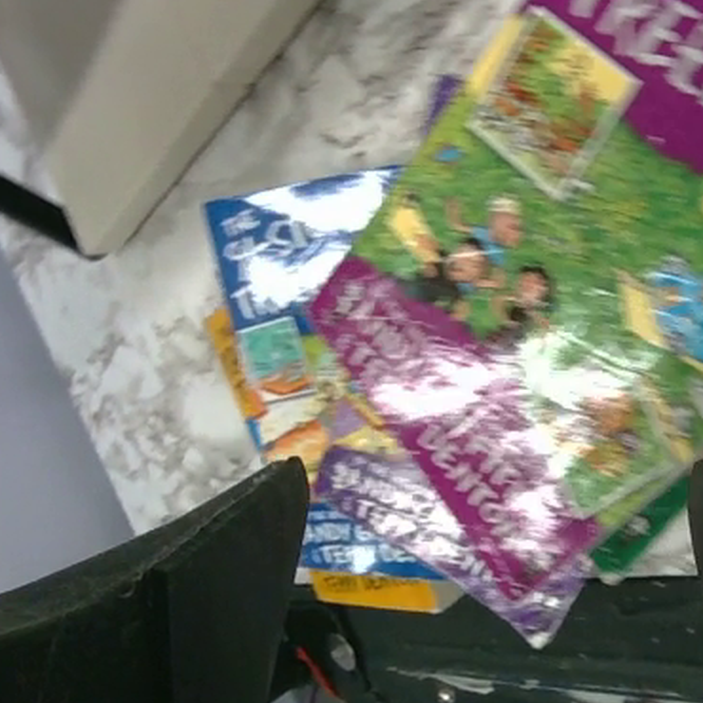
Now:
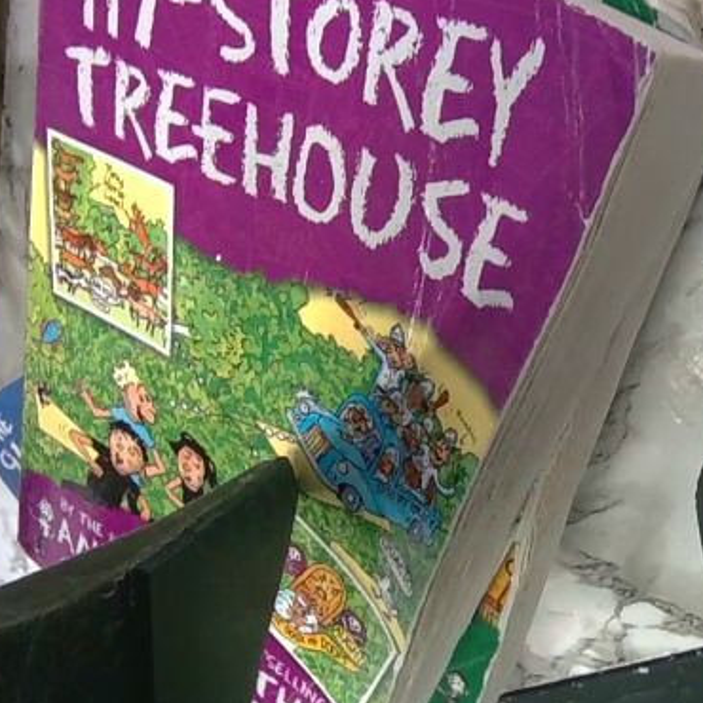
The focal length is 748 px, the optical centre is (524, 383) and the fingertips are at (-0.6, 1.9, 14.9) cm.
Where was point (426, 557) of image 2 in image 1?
out of view
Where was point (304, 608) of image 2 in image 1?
[581, 421]
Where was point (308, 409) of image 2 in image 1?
[674, 271]
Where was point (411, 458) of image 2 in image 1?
out of view
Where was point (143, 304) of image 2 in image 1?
[557, 158]
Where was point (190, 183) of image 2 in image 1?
[654, 83]
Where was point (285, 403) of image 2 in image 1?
[654, 262]
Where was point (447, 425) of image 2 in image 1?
out of view
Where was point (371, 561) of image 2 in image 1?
[672, 394]
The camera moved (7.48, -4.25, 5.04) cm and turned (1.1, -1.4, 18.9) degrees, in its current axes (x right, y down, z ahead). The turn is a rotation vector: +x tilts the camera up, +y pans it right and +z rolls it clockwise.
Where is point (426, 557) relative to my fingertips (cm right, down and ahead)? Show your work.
Match in image 1: out of view, so can't triangulate
Estimated depth ≈ 13.7 cm
Right of the camera = (x − centre x) × depth ÷ focal length = (426 − 524) × 13.7 ÷ 748 = -1.8 cm
Down from the camera = (y − centre y) × depth ÷ focal length = (557 − 383) × 13.7 ÷ 748 = 3.2 cm
Offset = (right, down, depth) − fingertips = (-1.8, 3.2, 13.7) − (-0.6, 1.9, 14.9) = (-1.2, 1.3, -1.2) cm
Between the fingers? yes
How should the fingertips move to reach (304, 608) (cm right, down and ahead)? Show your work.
Match in image 1: (581, 421)
Lens distortion: small
Without the rotation = (581, 421) rotated by (-1.1, 1.4, -18.9) degrees = (611, 412)
Disparity in x = 611 − 304 = 307 px
Pixels from centre = 611 − 524 = 87 px
Depth = (focal length × move right − pixels from centre × move ahead) ÷ disparity = (748 × 7.48 − 87 × 5.04) ÷ 307 = (5595.04 − 438.48) ÷ 307 = 5156.56 ÷ 307 = 16.8 cm
Right of the camera = (x − centre x) × depth ÷ focal length = (304 − 524) × 16.8 ÷ 748 = -4.9 cm
Down from the camera = (y − centre y) × depth ÷ focal length = (608 − 383) × 16.8 ÷ 748 = 5.1 cm
Offset = (right, down, depth) − fingertips = (-4.9, 5.1, 16.8) − (-0.6, 1.9, 14.9) = (-4.3, 3.2, 1.9) cm
Between the fingers? no
